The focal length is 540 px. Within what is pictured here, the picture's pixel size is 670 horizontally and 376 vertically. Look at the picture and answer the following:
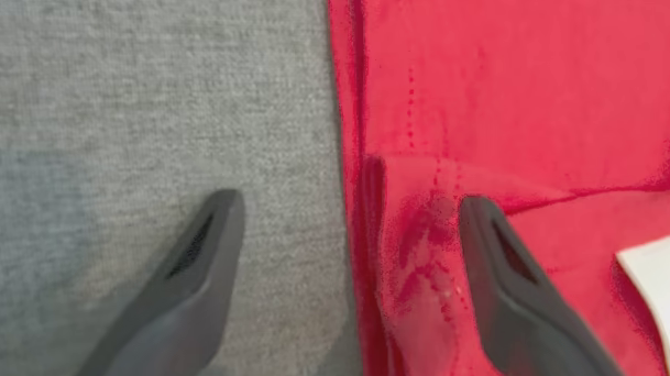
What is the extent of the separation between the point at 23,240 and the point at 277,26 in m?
0.057

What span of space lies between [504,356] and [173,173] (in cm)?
6.1

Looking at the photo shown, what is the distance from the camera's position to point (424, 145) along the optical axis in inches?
4.42

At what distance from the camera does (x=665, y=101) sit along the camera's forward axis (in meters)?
0.149

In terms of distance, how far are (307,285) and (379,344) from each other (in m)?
0.019

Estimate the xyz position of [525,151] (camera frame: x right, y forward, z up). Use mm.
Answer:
(44, 125, 9)

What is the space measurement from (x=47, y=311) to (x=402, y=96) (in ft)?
0.245

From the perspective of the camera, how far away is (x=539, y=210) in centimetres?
12.1

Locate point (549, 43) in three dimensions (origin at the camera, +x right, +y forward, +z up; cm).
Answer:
(5.2, 13.0, 3.5)

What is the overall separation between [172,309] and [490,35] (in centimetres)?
9.1

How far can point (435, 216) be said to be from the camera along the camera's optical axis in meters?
0.109

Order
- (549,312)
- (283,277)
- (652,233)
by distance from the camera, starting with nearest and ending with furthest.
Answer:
1. (549,312)
2. (283,277)
3. (652,233)

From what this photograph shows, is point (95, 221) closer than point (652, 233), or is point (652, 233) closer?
point (95, 221)

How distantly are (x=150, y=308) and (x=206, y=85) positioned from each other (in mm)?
40

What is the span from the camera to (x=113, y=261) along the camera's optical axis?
0.285ft

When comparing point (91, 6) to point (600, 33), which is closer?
point (91, 6)

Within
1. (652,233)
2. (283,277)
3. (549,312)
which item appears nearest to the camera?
(549,312)

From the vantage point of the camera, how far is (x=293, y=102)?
102 mm

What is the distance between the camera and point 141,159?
89 mm

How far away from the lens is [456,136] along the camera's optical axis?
4.57 inches

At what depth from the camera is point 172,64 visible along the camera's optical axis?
0.301 feet

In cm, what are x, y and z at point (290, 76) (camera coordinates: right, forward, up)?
(-0.8, 10.2, 2.1)

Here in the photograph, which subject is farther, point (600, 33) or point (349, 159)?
point (600, 33)
